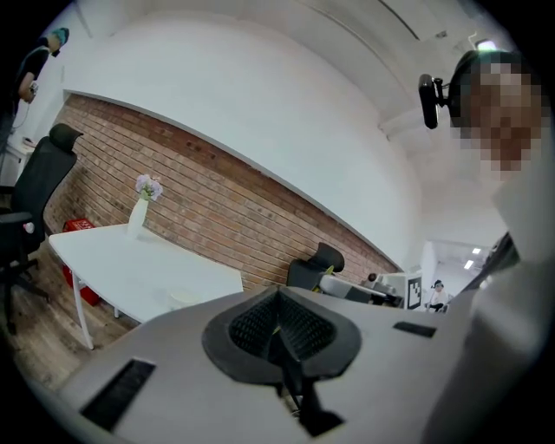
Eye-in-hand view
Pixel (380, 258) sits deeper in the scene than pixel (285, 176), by 0.69 meters.
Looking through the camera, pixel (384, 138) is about 1.22 meters away.
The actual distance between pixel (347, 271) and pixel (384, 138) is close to 1.72 meters.
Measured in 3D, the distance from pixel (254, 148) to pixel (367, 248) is 1.56 meters.
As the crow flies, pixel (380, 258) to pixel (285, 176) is 1.73 meters.
